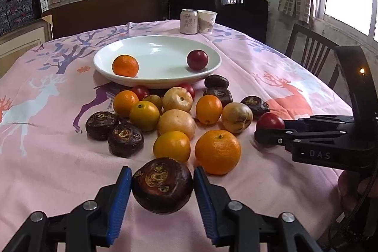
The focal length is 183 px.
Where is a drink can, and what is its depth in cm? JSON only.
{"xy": [189, 21], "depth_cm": 55.5}
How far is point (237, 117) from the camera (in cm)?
20.5
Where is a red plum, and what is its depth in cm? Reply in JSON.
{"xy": [197, 59], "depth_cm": 32.2}
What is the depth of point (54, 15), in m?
0.957
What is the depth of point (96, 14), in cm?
106.3
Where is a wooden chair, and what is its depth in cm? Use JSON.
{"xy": [310, 55], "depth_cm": 69.1}
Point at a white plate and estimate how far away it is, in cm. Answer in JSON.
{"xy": [165, 79], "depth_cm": 25.5}
